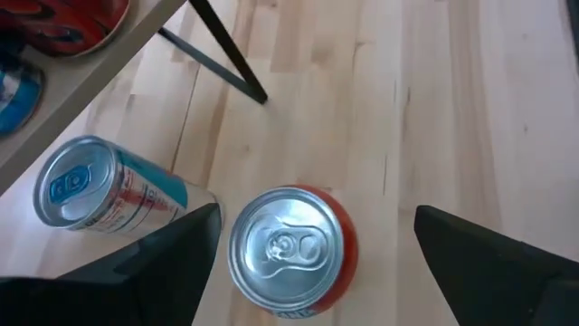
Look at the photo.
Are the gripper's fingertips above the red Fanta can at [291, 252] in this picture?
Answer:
yes
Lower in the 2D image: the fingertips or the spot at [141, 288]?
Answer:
the spot at [141, 288]
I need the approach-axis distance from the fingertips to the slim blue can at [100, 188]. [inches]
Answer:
1.5 in
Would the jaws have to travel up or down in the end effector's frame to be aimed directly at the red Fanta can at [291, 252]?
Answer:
down
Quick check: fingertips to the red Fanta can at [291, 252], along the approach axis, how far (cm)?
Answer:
1.0 cm
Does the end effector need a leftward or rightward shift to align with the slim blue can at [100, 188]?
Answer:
left
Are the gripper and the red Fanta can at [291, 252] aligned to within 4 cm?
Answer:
yes
